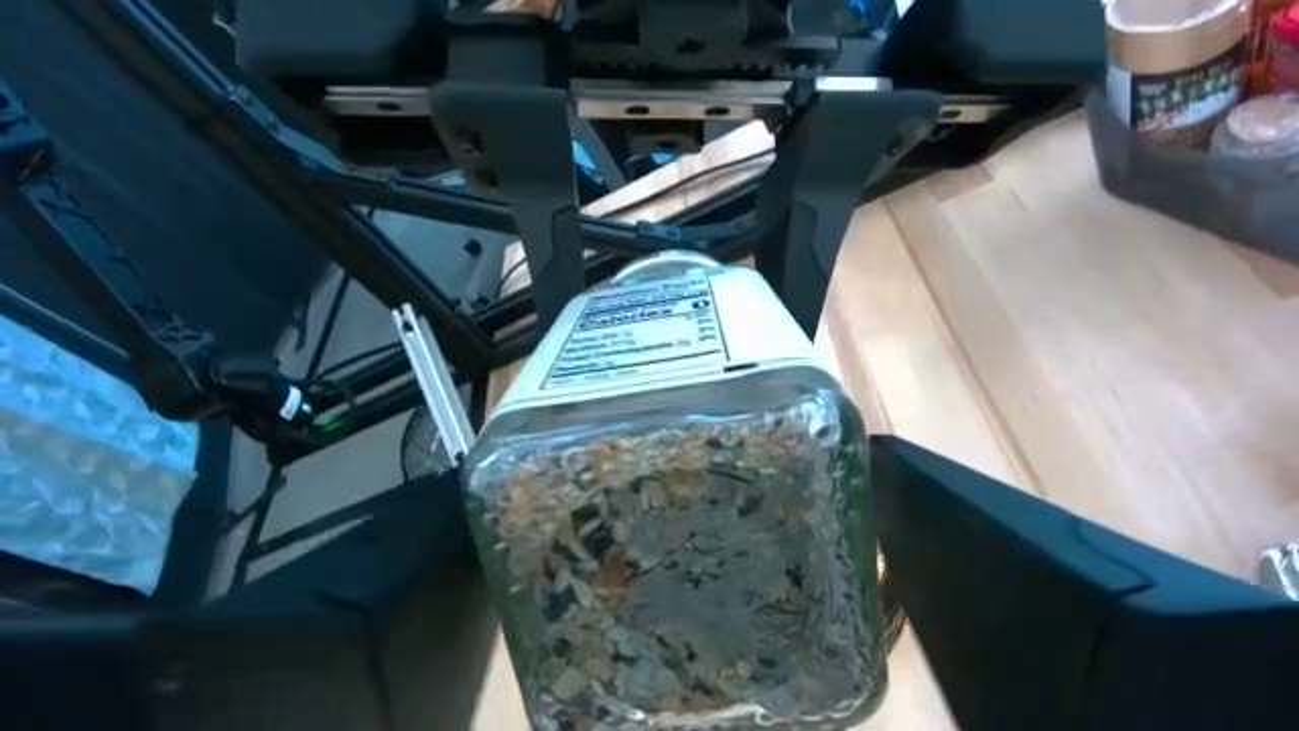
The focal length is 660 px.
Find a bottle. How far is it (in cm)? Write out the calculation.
Pixel: (670, 486)
Opposite edges: (468, 516), (867, 480)
Apparent size = sqrt((867 - 468)**2 + (516 - 480)**2) = 401 px
Real size ~ 4.5 cm
Distance from the camera = focal length * real size / apparent size = 660 * 4.5 / 401 = 7.4 cm
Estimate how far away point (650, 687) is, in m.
0.076
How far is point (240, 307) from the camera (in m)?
2.824
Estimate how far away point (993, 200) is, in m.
0.455
